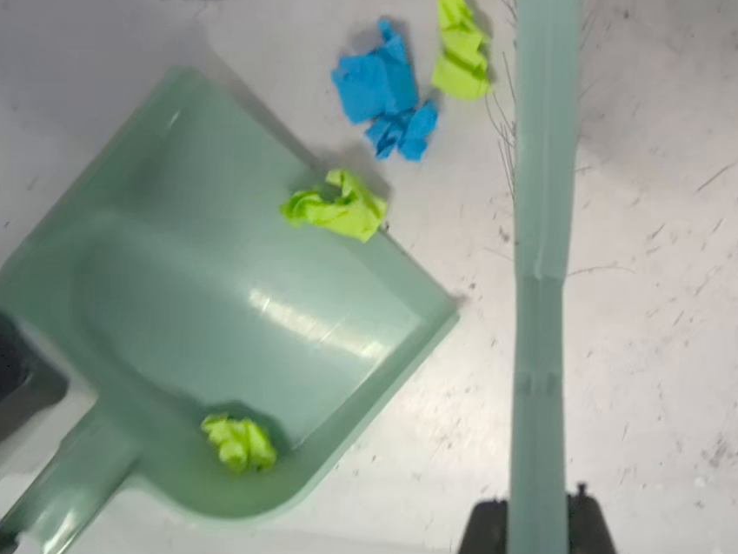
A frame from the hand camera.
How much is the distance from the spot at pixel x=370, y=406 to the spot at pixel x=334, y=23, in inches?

~6.1 in.

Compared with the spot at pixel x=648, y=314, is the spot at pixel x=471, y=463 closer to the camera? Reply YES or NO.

NO.

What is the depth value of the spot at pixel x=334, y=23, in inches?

~9.6 in.

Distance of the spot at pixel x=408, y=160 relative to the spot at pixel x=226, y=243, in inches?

~3.4 in.

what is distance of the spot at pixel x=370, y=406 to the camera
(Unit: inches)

~10.9 in.

